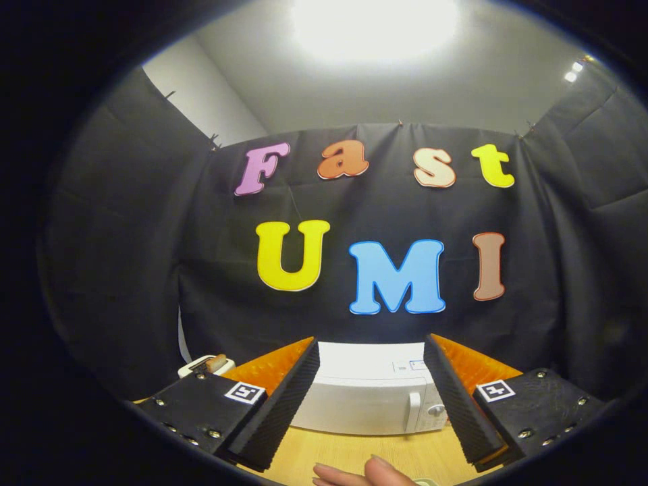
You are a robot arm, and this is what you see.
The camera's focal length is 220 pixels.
(1) With the microwave at (x=366, y=395) as zero, what's the depth of point (x=210, y=169)?
1: 714 millimeters
2: 164 millimeters
3: 342 millimeters
Solution: 1
(2) With point (x=495, y=181) as zero, what's the depth of point (x=305, y=126)?
1: 1447 millimeters
2: 730 millimeters
Solution: 1
(3) With point (x=559, y=207) as zero, what's the depth of point (x=505, y=140)?
1: 139 millimeters
2: 249 millimeters
Solution: 2
(4) With point (x=468, y=249) as zero, what's the depth of point (x=381, y=88)?
1: 226 millimeters
2: 814 millimeters
3: 119 millimeters
4: 429 millimeters
Solution: 2
(5) What's the 3D distance the microwave at (x=366, y=395) to point (x=495, y=181)?
1: 976 millimeters
2: 637 millimeters
3: 1494 millimeters
4: 416 millimeters
Solution: 1
